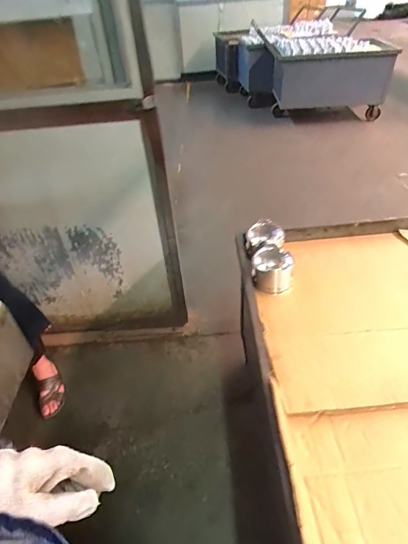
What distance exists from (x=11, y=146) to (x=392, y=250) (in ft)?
3.96

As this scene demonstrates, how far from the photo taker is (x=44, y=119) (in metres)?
1.05

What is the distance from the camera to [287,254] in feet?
3.13

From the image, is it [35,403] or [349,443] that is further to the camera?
[35,403]

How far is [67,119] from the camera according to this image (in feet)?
3.57

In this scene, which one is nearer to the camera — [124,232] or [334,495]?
[334,495]

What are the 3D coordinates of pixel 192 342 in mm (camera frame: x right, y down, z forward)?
(-57, 338, 1645)

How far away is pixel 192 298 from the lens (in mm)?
1751

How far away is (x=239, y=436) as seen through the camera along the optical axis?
132.4 cm

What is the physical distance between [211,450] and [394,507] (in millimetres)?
780

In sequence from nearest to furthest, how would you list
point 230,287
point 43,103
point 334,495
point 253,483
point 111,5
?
1. point 334,495
2. point 111,5
3. point 43,103
4. point 253,483
5. point 230,287

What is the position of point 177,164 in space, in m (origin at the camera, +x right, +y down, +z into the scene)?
(-0.213, -0.876, 2.814)

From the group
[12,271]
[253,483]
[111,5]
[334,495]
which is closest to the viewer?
[334,495]

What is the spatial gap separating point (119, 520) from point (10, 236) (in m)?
1.08

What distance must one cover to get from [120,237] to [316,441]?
100.9cm

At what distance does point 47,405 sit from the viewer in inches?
54.19

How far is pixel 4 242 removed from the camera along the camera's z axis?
1.36m

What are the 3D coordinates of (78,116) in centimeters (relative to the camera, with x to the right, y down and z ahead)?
(-40.0, -49.5, 109.3)

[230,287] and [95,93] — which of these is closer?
[95,93]

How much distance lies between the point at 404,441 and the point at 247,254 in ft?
1.95

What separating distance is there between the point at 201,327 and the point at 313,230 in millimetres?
804

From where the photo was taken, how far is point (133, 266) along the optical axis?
4.825ft

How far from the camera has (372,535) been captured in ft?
1.81
